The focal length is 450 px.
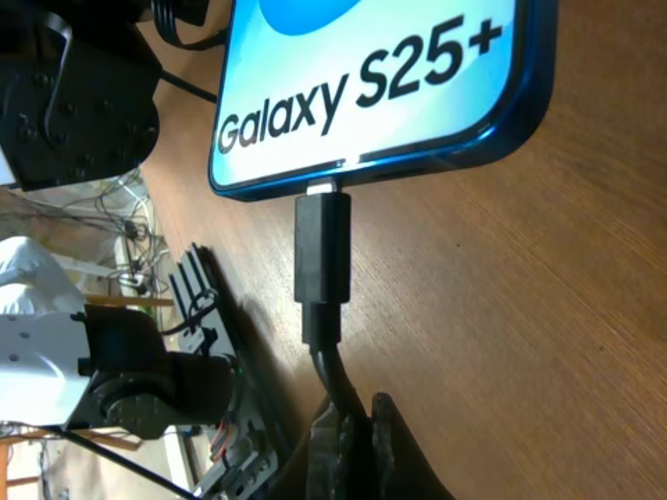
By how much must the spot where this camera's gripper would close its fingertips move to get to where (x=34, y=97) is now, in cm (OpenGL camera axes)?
(-13.2, 9.9, -10.2)

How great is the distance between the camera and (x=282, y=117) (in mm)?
85

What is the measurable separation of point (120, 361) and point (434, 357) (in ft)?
0.743

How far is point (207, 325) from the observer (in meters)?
0.482

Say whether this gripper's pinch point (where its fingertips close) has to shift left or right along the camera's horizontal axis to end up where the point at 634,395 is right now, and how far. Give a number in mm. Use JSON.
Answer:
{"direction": "right", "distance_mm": 168}

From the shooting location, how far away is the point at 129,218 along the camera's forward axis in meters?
2.725

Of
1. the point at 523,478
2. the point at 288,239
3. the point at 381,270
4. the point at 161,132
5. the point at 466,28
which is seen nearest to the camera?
the point at 466,28

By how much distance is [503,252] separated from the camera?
324 millimetres

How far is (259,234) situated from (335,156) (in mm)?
453

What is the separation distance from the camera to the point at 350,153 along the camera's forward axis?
2.77 inches

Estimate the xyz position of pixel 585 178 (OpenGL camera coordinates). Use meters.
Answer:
(0.175, 0.050, -0.299)

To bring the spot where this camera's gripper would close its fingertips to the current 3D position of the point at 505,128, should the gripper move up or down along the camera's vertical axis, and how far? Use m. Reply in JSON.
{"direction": "up", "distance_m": 0.050}

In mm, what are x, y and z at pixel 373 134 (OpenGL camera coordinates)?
(6, 17, -67)

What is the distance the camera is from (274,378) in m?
0.439

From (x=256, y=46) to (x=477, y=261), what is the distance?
27.5 cm

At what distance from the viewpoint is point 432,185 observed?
15.05 inches

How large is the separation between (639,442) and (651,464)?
0.012 metres

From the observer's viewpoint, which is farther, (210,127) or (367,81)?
(210,127)

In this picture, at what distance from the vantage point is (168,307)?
86.23 inches

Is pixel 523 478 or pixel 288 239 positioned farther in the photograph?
pixel 288 239

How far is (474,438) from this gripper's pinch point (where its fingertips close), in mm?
244

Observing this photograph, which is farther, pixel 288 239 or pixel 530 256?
pixel 288 239

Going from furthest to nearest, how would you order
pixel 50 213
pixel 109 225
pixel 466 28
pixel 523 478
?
pixel 109 225
pixel 50 213
pixel 523 478
pixel 466 28

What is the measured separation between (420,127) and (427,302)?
0.305 meters

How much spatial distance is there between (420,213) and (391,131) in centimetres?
32.5

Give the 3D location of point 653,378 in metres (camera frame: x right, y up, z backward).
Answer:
(0.183, -0.074, -0.243)

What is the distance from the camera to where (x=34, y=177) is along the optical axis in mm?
214
